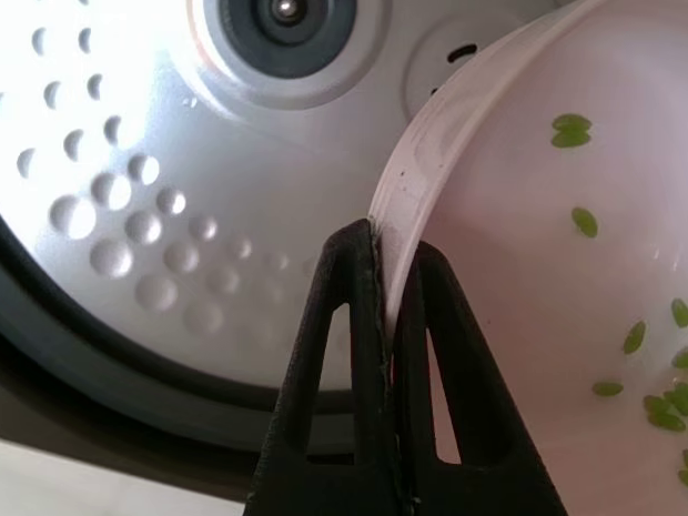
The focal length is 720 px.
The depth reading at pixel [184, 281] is 200 millimeters.
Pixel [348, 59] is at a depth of 193 millimeters.
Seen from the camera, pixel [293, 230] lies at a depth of 202 millimeters.
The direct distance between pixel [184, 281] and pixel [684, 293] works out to 135 millimeters.
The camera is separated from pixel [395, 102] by 197 millimeters.
